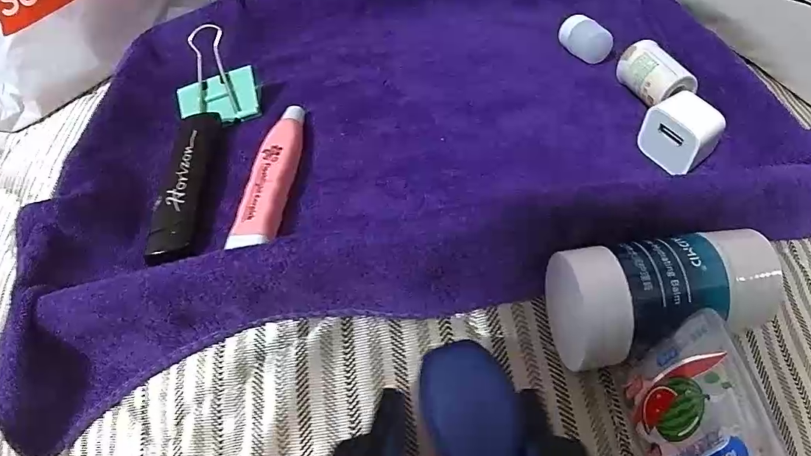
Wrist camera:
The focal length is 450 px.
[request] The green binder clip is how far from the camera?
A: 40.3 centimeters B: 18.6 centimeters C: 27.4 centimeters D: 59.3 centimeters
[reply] B
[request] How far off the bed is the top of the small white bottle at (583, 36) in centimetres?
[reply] 2.7 centimeters
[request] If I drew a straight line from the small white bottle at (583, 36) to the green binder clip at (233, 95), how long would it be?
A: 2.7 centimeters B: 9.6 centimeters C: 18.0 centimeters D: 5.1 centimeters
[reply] C
